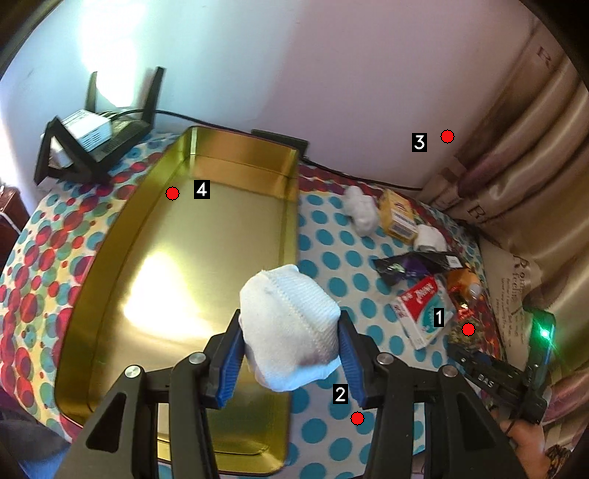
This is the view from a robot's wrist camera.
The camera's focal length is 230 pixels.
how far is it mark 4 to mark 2 12.1 inches
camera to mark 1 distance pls 8.3 inches
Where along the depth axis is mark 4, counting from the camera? 9.2 inches
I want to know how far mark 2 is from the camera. 6.3 inches
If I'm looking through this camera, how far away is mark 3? 12.5 inches
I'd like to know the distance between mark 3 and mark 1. 13.9 inches
